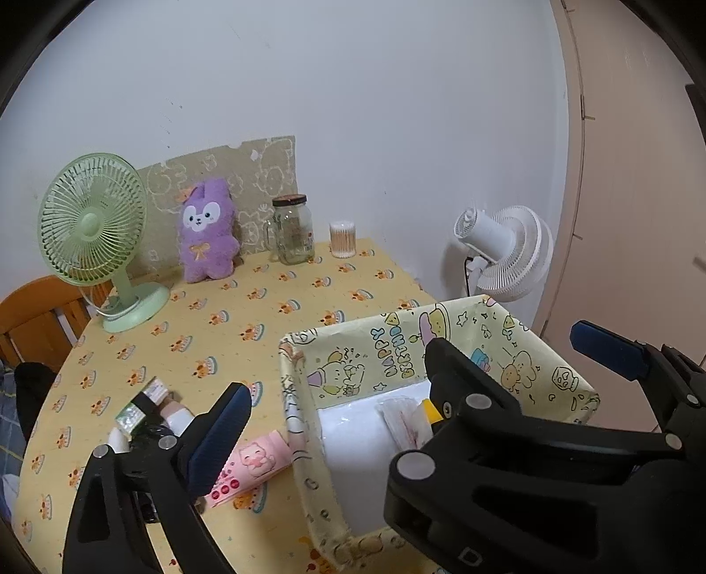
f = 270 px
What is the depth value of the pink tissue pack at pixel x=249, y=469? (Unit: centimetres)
18.2 cm.

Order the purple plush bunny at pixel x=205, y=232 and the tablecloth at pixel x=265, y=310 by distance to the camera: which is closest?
The tablecloth.

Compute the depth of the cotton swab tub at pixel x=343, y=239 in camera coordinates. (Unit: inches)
23.3 in.

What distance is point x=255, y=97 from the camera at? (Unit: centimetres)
49.5 cm.

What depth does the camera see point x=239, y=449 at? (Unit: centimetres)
19.9 cm.

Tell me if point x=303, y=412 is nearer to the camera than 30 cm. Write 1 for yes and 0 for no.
1

